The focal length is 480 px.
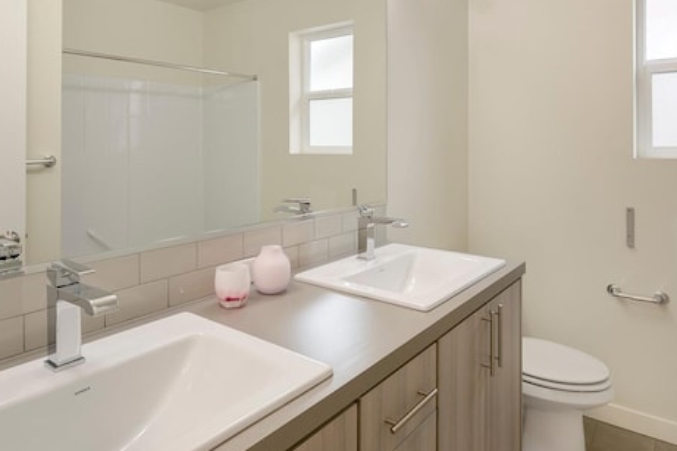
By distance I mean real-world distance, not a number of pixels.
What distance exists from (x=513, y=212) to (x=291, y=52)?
151cm

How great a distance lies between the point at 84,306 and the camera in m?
0.83

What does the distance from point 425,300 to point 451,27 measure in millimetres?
1787

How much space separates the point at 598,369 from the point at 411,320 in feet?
4.39

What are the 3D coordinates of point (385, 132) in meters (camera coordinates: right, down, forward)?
(0.20, -0.38, 2.01)

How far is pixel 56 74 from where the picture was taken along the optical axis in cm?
102

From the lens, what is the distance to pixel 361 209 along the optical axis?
1846 millimetres

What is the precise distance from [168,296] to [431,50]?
68.1 inches

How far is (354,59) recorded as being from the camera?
189 centimetres

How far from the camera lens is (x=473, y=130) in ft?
8.77

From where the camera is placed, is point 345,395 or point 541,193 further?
point 541,193

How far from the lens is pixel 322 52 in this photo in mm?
1790

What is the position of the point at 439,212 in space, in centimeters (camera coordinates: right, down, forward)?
(52, -7, 244)

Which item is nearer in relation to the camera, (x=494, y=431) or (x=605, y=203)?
(x=494, y=431)

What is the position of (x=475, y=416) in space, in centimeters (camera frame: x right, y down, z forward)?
(38, 52, 130)

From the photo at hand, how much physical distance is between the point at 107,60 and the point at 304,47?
29.9 inches

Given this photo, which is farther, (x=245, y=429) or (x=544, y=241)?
(x=544, y=241)

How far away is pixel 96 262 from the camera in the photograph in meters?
1.06

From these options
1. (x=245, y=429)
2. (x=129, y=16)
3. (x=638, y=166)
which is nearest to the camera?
(x=245, y=429)

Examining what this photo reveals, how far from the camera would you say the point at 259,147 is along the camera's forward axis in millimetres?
1538

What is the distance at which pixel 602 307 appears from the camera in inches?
90.9

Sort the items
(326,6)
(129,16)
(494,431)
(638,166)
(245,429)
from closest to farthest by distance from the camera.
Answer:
1. (245,429)
2. (129,16)
3. (494,431)
4. (326,6)
5. (638,166)

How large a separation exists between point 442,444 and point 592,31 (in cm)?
205
